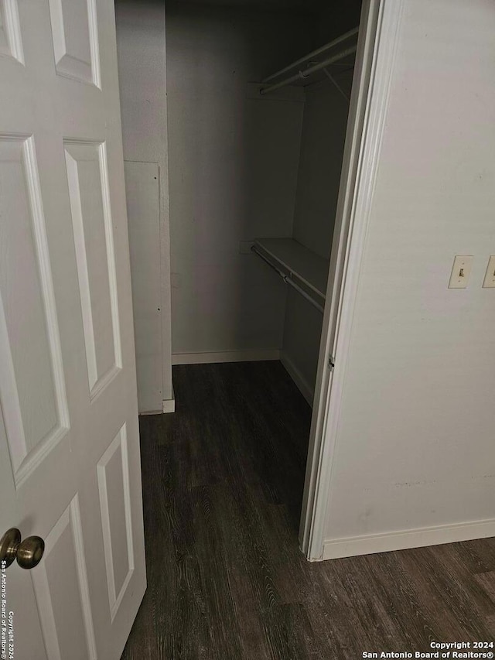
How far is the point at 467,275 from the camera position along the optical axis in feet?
5.09

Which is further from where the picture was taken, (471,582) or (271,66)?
(271,66)

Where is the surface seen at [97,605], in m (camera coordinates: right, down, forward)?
(-0.40, 0.73, 1.20)

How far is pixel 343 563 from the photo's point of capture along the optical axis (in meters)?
1.86

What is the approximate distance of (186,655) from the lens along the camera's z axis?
1.47m

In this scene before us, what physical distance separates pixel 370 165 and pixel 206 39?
6.54 feet

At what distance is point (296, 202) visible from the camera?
3213mm

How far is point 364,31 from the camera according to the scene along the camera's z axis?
1.27m

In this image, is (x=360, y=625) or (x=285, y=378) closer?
(x=360, y=625)

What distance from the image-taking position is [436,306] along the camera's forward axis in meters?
1.58

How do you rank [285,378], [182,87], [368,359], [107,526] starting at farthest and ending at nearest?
[285,378] > [182,87] > [368,359] > [107,526]

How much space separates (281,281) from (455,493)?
1.92m

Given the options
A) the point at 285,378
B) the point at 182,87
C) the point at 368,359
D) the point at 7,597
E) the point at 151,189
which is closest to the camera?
the point at 7,597

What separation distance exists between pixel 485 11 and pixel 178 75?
1.99 meters

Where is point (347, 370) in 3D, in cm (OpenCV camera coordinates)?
(35, 14, 160)

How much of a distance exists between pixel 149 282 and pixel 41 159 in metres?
1.76

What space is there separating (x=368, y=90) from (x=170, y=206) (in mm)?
1956

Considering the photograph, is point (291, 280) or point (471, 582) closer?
point (471, 582)

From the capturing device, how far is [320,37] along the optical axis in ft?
9.05

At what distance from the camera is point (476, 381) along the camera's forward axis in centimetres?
172

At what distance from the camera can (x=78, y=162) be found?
3.01 ft

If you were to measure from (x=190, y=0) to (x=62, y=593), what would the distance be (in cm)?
292

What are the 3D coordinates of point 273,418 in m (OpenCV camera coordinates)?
(0.16, 0.55, 2.83)
